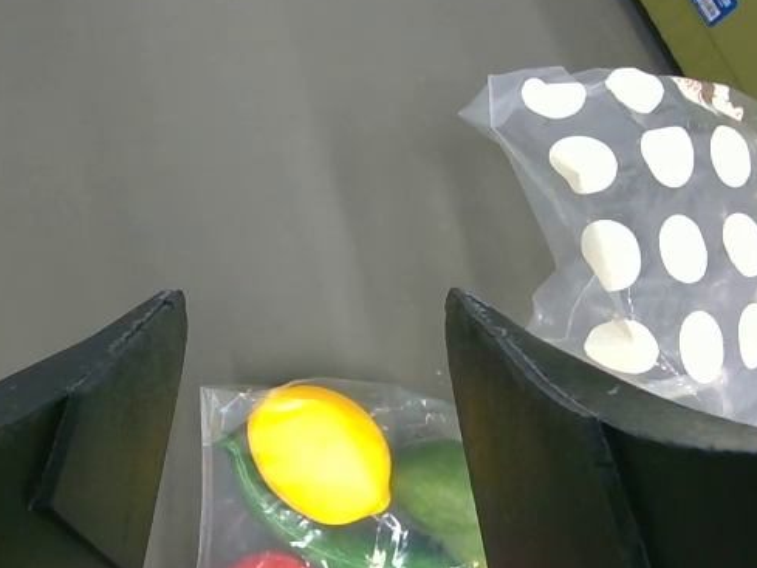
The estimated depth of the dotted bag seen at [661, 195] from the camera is 0.26 meters.
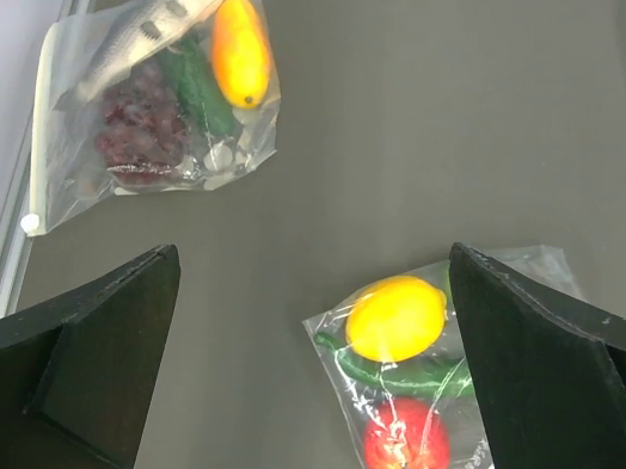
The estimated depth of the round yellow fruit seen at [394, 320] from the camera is 0.37 meters.
